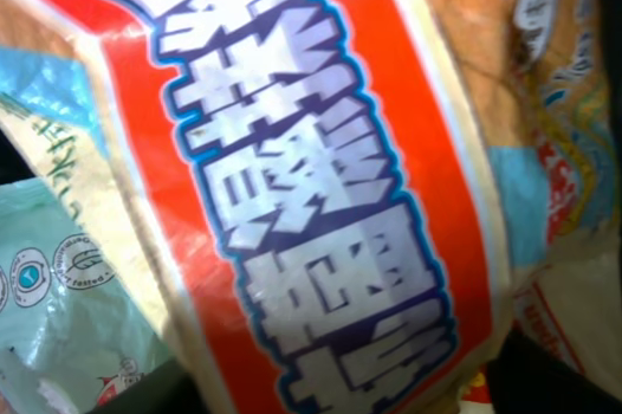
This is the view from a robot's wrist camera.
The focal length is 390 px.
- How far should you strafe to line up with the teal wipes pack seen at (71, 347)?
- 7.2 cm left
